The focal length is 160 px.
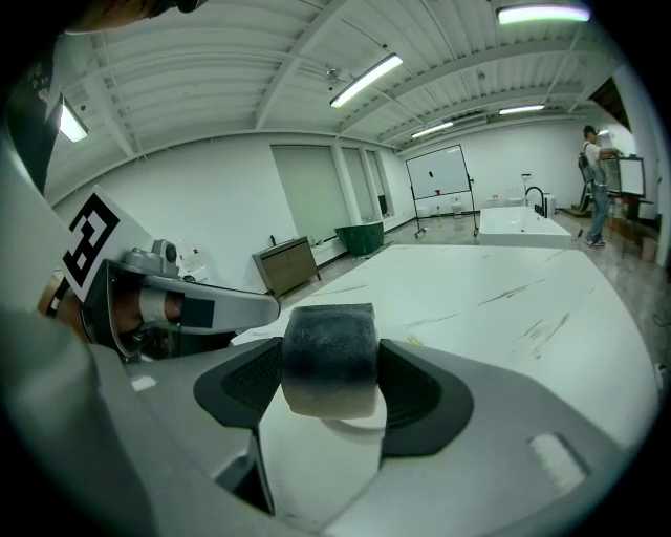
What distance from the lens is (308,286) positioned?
2.380m

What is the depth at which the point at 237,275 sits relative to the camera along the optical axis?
86.40 inches

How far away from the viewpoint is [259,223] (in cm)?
236.5

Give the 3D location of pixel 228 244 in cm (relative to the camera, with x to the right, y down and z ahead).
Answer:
(-159.0, -27.6, 208.1)

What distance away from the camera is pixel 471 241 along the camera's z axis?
7.520ft

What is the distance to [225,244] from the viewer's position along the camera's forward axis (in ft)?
6.771

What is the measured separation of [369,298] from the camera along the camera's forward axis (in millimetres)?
361

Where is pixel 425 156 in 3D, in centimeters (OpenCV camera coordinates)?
(187.6, -222.1, 265.4)

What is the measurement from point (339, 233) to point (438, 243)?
197.7 cm

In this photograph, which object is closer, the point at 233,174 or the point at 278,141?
the point at 233,174

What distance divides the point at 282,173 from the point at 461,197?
5.020 m

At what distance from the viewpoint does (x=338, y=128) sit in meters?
3.013

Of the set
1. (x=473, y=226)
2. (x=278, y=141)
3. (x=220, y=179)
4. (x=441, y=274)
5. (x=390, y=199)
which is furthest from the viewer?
(x=390, y=199)

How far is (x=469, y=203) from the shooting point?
3724 millimetres

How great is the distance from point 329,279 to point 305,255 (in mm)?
529

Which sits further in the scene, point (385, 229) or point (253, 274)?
point (385, 229)

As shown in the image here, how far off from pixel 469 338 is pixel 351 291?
289 millimetres

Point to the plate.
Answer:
[351,426]
